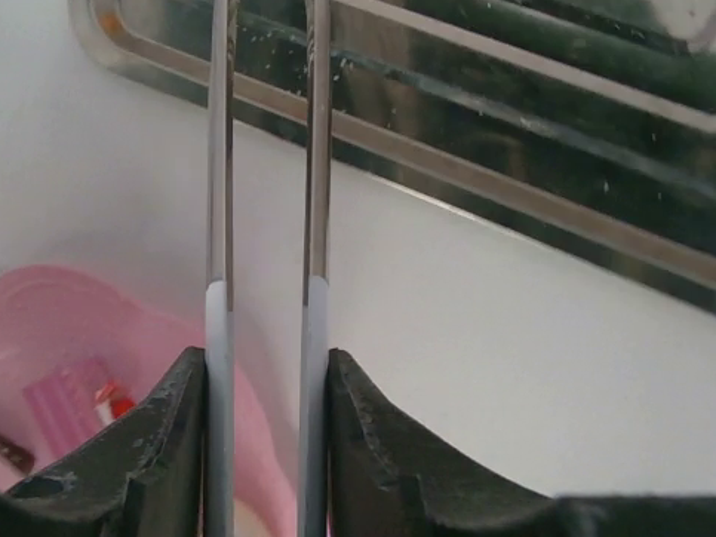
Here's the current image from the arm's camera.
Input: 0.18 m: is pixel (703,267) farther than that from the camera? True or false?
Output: true
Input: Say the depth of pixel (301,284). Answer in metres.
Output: 0.294 m
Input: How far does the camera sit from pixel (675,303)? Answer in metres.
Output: 0.274 m
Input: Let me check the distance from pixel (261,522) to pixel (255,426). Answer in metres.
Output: 0.049 m
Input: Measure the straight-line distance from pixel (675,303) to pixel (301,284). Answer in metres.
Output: 0.155 m
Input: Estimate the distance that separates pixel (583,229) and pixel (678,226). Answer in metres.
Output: 0.035 m
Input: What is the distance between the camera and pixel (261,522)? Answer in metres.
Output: 0.303 m
